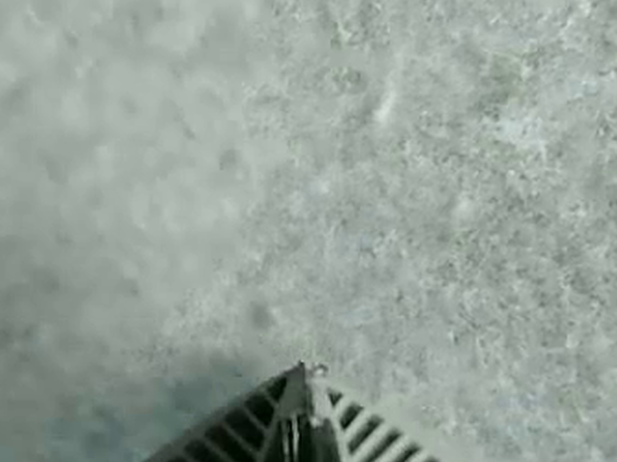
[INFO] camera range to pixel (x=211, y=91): 18 cm
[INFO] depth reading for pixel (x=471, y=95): 16 cm
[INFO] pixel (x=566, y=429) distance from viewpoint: 14 cm
